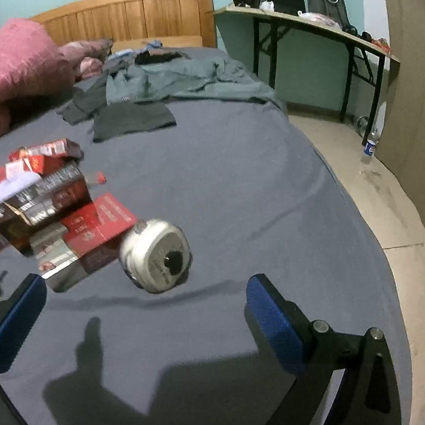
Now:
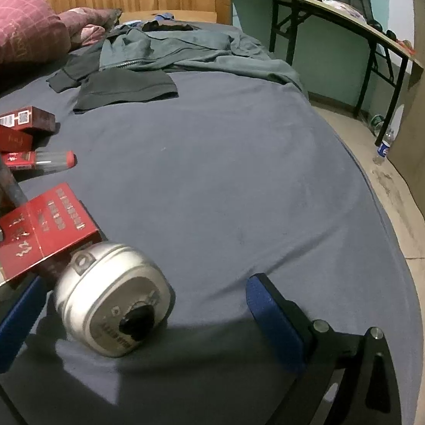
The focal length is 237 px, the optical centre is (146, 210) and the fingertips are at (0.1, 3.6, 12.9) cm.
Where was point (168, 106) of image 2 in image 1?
[170, 133]
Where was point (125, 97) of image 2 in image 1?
[133, 127]
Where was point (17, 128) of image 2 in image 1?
[55, 156]
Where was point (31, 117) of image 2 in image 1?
[66, 147]
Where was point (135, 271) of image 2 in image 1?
[171, 228]
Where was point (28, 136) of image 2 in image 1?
[63, 162]
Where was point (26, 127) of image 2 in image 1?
[63, 155]
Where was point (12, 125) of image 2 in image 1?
[50, 154]
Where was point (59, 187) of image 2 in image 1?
[105, 195]
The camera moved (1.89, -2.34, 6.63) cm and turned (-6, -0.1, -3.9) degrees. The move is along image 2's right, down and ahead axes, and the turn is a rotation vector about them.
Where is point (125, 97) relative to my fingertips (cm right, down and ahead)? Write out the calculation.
Same point in image 1: (133, 127)
Lens distortion: too large to triangulate
Depth: about 27.1 cm
Right of the camera: about -2.6 cm
Down from the camera: about -14.1 cm
Offset = (right, down, depth) - fingertips = (-2.6, -14.1, 27.1) - (0.1, 3.6, 12.9) = (-2.7, -17.7, 14.2) cm
Would the fingertips close on that exact spot? no
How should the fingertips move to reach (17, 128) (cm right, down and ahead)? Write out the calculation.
Same point in image 1: (55, 156)
Lens distortion: too large to triangulate
Depth: about 19.4 cm
Right of the camera: about -12.4 cm
Down from the camera: about -7.9 cm
Offset = (right, down, depth) - fingertips = (-12.4, -7.9, 19.4) - (0.1, 3.6, 12.9) = (-12.5, -11.5, 6.5) cm
Would the fingertips close on that exact spot? no
